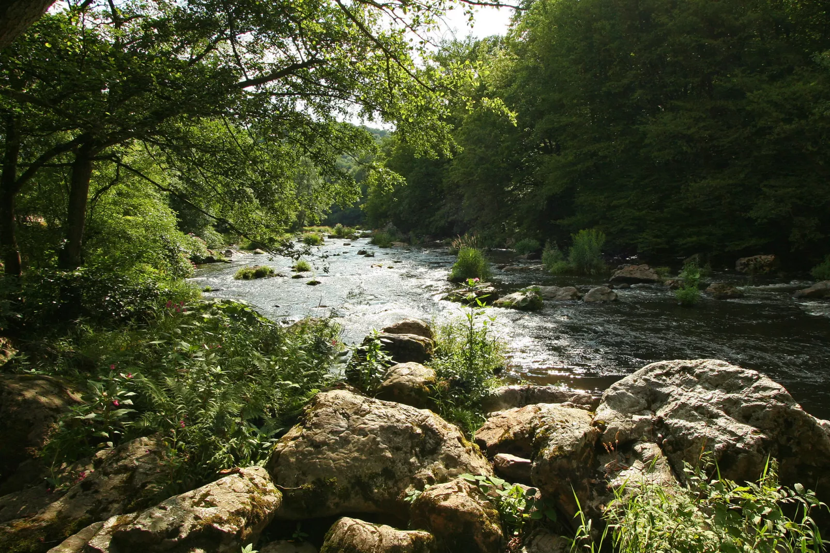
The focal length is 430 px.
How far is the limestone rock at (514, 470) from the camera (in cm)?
353.3
